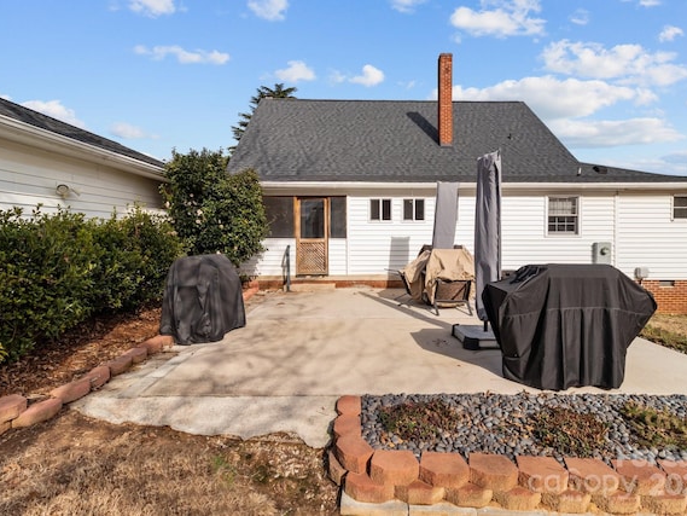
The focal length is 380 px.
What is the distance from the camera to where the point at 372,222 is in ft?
31.3

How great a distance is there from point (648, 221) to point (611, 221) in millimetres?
958

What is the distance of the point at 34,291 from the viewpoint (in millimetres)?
3602

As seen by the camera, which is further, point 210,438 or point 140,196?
point 140,196

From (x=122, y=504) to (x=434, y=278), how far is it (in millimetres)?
5428

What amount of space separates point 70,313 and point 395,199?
719cm

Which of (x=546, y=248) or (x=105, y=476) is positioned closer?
(x=105, y=476)

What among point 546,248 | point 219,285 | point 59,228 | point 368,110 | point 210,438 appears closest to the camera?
point 210,438

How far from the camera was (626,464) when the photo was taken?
2.14 meters

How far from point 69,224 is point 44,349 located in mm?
1410

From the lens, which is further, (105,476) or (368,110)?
(368,110)

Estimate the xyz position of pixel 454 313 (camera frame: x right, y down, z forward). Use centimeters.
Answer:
(197, 98, 662)

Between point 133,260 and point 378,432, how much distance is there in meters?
4.34

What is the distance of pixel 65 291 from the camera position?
389cm

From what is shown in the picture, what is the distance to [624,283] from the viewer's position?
3.23 meters

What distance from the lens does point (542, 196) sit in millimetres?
9445

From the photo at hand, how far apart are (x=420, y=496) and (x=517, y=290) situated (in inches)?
74.5

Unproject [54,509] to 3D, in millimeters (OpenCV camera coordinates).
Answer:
(-1545, 1347, 2082)

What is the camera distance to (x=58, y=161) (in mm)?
5781

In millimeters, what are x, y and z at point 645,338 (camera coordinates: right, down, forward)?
(4117, 1100, 5029)

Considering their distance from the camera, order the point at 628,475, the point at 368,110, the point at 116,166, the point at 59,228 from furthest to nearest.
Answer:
the point at 368,110 > the point at 116,166 > the point at 59,228 > the point at 628,475

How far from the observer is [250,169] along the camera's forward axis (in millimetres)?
8790

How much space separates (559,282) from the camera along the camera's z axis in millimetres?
3202
